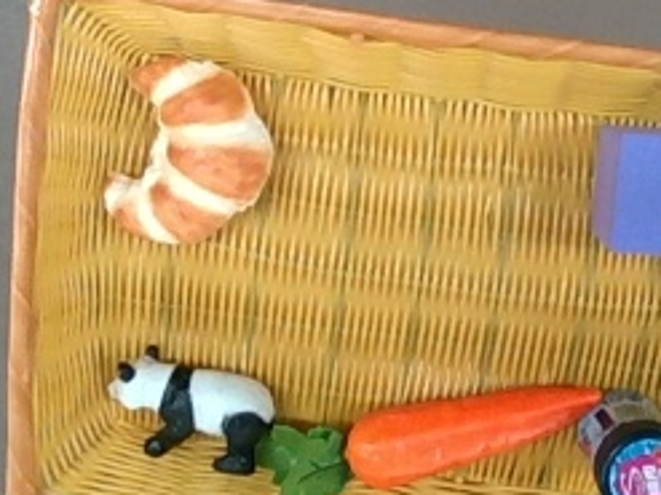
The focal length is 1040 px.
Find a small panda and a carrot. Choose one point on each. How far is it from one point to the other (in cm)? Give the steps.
Small panda: pixel (220, 405), depth ≈ 56.2 cm
Carrot: pixel (397, 445), depth ≈ 56.2 cm
Difference across the image ≈ 9.8 cm
Depth difference = 56.2 − 56.2 = 0.0 cm
Distance = √(difference across the image² + depth difference²) = √(9.8² + 0.0²) = 9.8 cm
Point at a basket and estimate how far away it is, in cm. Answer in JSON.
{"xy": [416, 258], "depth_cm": 58.6}
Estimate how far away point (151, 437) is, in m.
0.569
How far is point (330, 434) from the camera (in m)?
0.573
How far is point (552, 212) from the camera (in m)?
0.583
